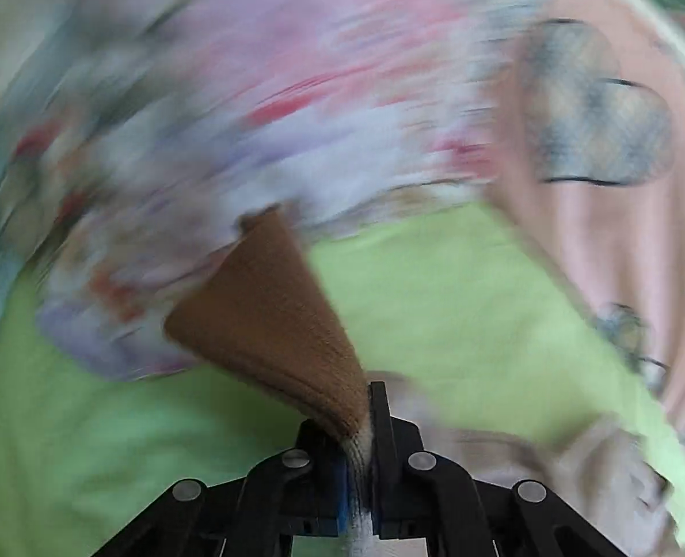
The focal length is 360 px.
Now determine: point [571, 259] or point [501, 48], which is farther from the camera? Of point [571, 259] and point [501, 48], the one sitting further away is point [571, 259].
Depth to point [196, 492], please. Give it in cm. Point [196, 492] is at a depth of 6.2 cm.
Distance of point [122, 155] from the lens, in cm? The depth at point [122, 155] is 14.3 cm.
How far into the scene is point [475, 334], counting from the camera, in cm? The z-distance from the camera to point [475, 334] is 28.9 cm.
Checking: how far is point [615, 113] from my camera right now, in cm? The distance from the camera to point [615, 113] is 33.5 cm.
